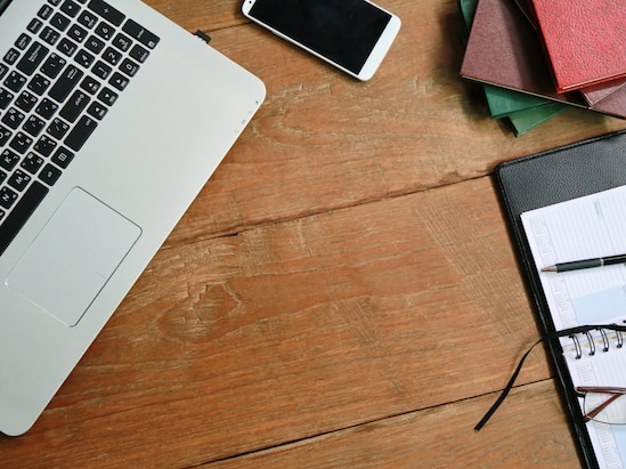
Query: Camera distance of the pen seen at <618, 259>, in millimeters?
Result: 1013 mm
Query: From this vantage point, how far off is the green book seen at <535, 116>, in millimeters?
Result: 1026 mm
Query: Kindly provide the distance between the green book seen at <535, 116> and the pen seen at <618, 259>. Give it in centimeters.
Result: 15.5 cm
